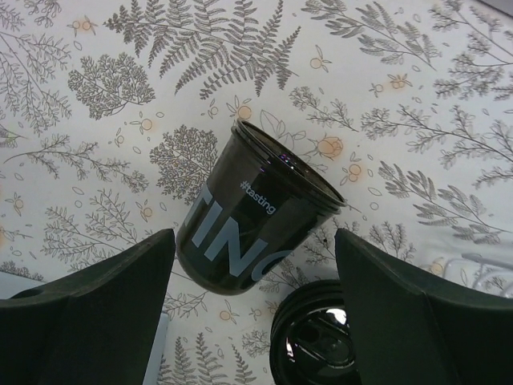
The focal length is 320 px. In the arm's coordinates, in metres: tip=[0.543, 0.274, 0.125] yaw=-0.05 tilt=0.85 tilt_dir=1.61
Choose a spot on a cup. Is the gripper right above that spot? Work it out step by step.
Cup: at (262, 200)
Going straight down, the gripper lands at: (259, 228)
Error right in the picture ≈ 0.002 m
Error up in the picture ≈ 0.016 m
Picture right, in the arm's axes = (cos(yaw), sin(yaw)) = (cos(-0.05), sin(-0.05)) = (0.999, -0.050)
Picture up, in the arm's axes = (-sin(yaw), cos(yaw)) = (0.050, 0.999)
Move = error right · picture right + error up · picture up = 0.002 · (0.999, -0.050) + 0.016 · (0.050, 0.999) = (0.003, 0.016) m
Target = tip + move = (0.543, 0.274) + (0.003, 0.016) = (0.546, 0.290) m
Distance to move = √(0.003² + 0.016²) = 0.016 m
Lined up (within 0.02 m)? 0.016 < 0.02, so yes
